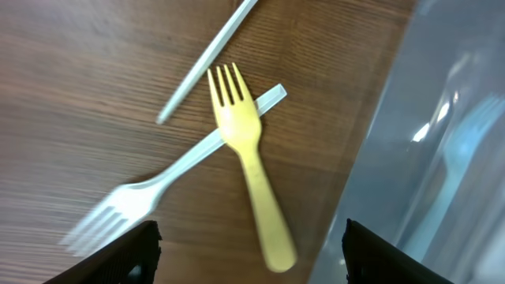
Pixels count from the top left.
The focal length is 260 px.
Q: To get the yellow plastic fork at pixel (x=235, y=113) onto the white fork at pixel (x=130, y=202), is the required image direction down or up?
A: down
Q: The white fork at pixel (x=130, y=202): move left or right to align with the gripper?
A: right
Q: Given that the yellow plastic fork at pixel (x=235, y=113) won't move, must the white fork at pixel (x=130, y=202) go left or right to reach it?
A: right
